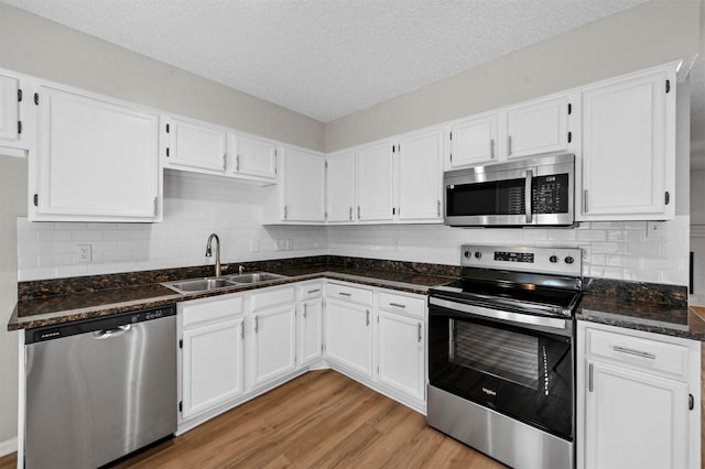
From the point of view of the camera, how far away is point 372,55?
2314mm

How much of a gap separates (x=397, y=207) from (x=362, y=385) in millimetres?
1632

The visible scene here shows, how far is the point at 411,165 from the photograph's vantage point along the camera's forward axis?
2.74m

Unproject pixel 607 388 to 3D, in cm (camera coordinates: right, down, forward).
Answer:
(129, 78, 157)

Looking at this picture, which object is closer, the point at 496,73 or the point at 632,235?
the point at 632,235

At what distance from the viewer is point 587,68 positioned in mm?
1987

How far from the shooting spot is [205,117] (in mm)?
2650

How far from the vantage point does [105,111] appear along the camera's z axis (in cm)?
201

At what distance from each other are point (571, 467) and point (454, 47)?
2664 millimetres

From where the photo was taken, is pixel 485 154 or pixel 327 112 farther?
pixel 327 112

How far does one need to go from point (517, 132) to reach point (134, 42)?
2737mm

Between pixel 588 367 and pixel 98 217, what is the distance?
2993mm

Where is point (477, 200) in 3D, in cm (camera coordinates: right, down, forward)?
(93, -25, 230)

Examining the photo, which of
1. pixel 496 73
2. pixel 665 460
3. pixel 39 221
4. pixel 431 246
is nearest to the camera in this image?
pixel 665 460

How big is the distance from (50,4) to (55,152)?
0.86m

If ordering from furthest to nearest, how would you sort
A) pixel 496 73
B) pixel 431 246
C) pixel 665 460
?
1. pixel 431 246
2. pixel 496 73
3. pixel 665 460

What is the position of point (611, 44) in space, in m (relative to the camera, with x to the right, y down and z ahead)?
(1.59, -1.16, 1.90)

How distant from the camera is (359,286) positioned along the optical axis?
2.71m

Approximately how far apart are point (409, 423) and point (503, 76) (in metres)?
2.67

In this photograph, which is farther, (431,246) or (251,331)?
(431,246)

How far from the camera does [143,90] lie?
2.30 meters

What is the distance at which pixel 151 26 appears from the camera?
2.00m

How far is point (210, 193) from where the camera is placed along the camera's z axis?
2867mm
